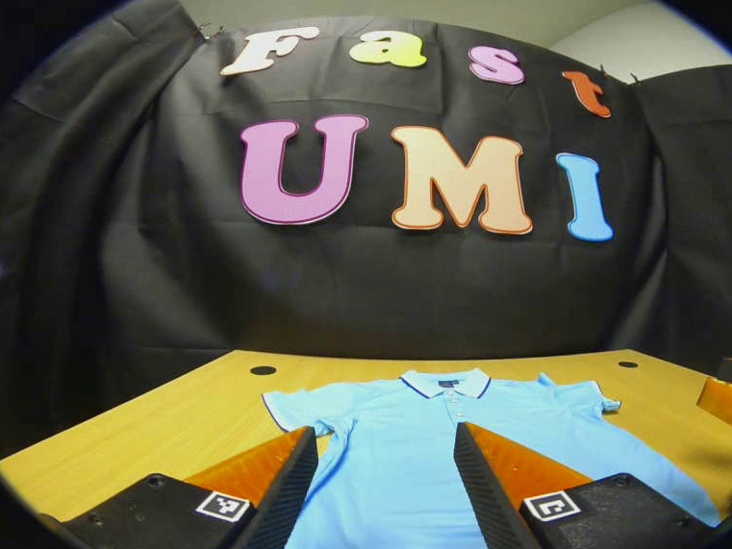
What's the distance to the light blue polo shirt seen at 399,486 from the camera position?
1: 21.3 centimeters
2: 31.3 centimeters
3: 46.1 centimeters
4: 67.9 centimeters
1
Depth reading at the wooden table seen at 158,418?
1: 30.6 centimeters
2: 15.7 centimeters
1
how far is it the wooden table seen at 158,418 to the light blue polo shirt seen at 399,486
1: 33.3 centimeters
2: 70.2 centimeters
1
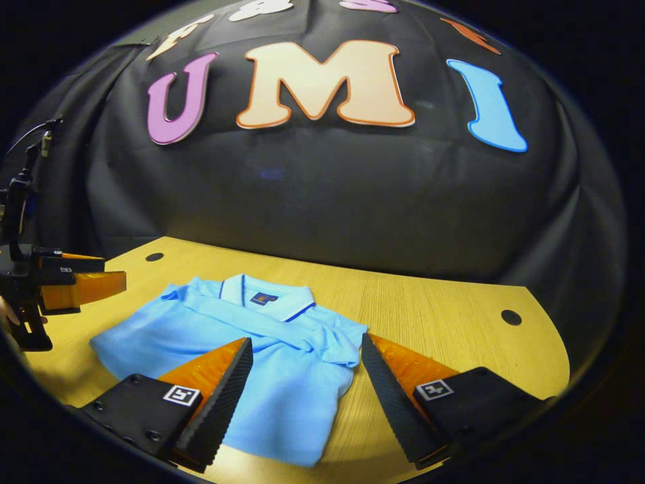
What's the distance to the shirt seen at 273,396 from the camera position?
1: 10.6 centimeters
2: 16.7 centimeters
2
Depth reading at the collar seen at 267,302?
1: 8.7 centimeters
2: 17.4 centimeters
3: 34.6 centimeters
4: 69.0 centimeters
3
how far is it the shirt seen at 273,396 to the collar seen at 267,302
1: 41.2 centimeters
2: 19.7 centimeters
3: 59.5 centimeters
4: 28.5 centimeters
2
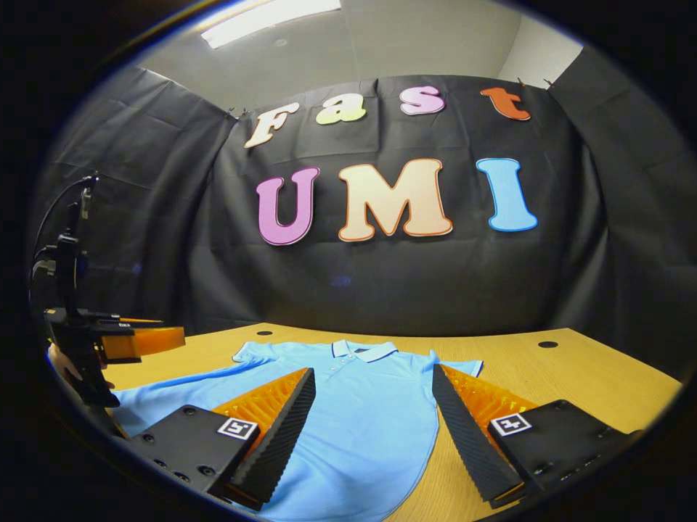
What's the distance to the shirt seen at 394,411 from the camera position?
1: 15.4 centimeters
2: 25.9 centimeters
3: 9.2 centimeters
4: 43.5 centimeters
2
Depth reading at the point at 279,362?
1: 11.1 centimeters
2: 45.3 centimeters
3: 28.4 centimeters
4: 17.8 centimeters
2
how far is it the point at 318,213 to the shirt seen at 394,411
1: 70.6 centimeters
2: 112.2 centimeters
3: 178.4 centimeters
1
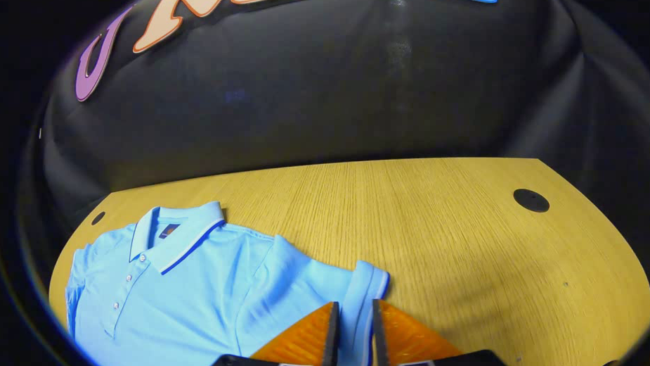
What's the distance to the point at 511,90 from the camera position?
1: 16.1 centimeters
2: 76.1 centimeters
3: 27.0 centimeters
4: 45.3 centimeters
3
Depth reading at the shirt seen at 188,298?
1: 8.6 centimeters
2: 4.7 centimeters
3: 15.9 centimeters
3
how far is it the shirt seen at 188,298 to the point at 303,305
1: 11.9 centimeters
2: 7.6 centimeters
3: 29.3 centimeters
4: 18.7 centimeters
1
